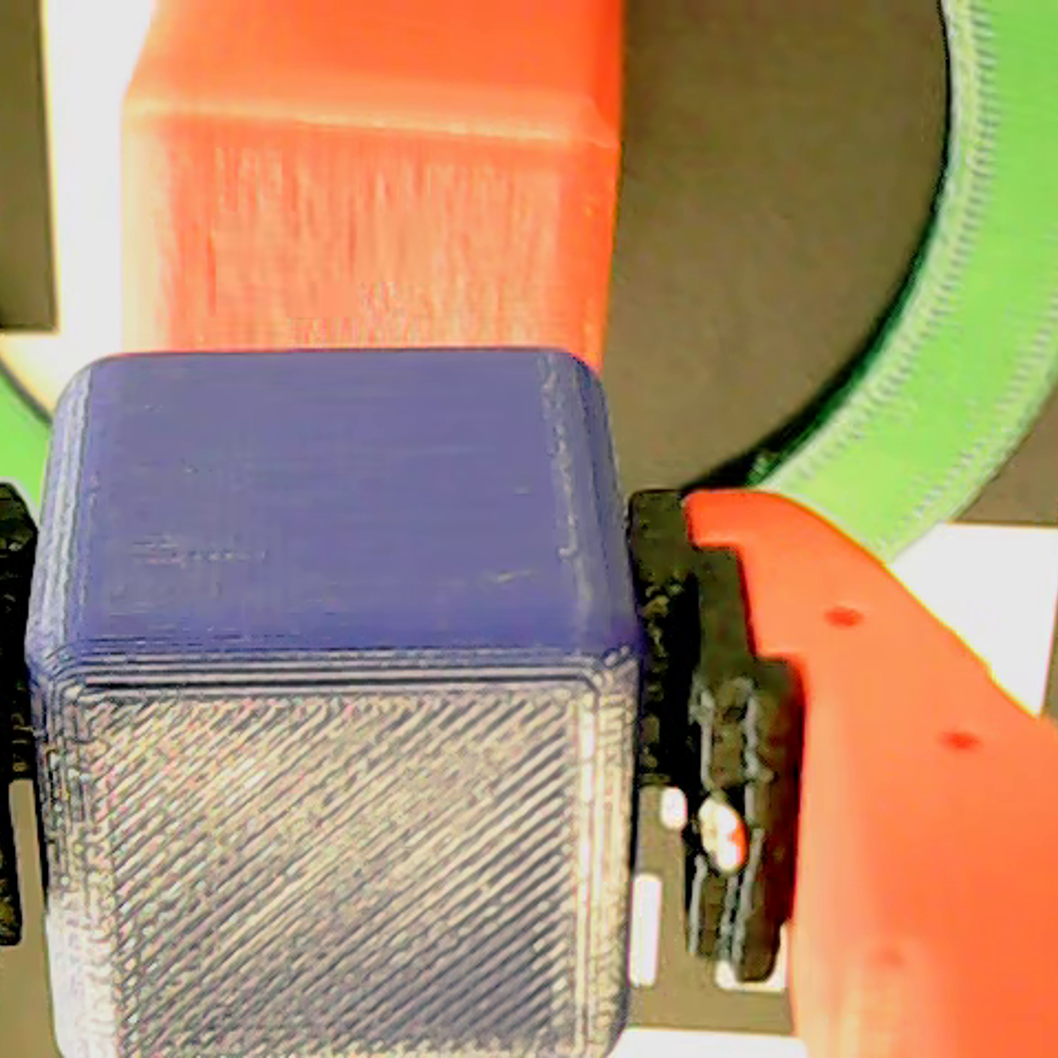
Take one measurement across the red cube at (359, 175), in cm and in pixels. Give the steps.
Physical size ≈ 3.0 cm
Edge pixels: (122, 167), (616, 185)
Size in pixels = √((616 − 122)² + (185 − 167)²) = 494 px
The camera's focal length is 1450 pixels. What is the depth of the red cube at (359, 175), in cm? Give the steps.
Distance from the camera = focal length × physical size ÷ size in pixels = 1450 × 3.0 ÷ 494 = 8.8 cm
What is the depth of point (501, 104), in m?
0.085
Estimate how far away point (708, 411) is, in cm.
10.4
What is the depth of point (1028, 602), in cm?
10.9
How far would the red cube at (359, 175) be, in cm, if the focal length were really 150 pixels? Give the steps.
Distance from the camera = focal length × physical size ÷ size in pixels = 150 × 3.0 ÷ 494 = 0.9 cm
